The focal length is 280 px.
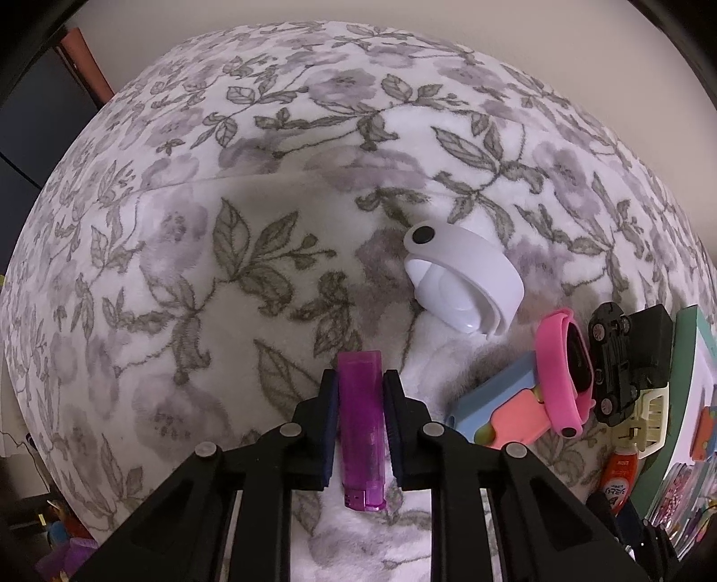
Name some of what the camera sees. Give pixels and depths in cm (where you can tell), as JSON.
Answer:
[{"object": "white band", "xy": [466, 278]}, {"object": "flowered blanket", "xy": [179, 268], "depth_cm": 14.4}, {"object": "translucent purple lighter", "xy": [360, 425], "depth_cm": 11.1}]

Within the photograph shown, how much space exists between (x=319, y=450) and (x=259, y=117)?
0.752ft

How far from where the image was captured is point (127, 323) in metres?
0.136

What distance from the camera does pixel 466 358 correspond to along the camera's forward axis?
13.0 centimetres

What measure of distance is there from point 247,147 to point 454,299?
174mm

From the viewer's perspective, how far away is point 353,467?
10.9 centimetres

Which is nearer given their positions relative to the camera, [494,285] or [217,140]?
[494,285]

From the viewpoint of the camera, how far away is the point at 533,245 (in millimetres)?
142

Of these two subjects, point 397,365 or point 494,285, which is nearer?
point 494,285

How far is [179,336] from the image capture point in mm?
135

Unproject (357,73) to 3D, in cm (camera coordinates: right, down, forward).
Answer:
(0.0, -21.7, 18.6)

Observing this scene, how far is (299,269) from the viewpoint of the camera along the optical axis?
14.2 cm

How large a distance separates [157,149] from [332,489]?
0.302 metres

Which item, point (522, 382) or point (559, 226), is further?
point (559, 226)

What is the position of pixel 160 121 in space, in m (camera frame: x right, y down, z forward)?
(-0.212, -0.202, 0.188)

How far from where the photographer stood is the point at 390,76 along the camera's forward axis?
0.603 feet

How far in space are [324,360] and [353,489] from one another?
0.211 feet

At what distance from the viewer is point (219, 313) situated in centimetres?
13.8
